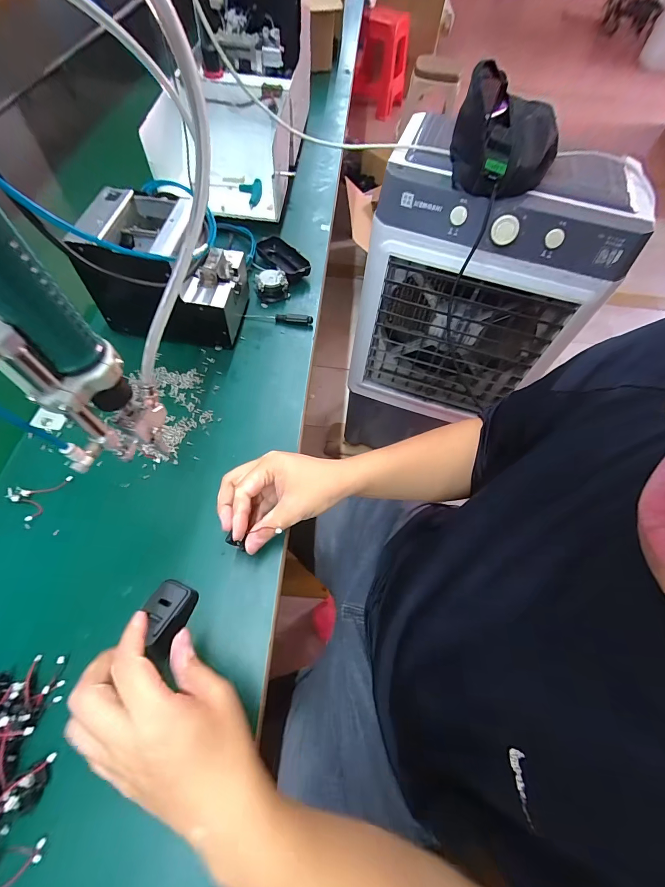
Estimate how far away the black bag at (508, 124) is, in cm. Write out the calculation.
Opposite edges: (490, 59), (490, 198)
True size: about 21.0 cm
Size in the image = 198 - 59 = 139 px
Focal length: about 360 px
Depth = focal length * true size / size in the image = 360 * 21.0 / 139 = 54.4 cm
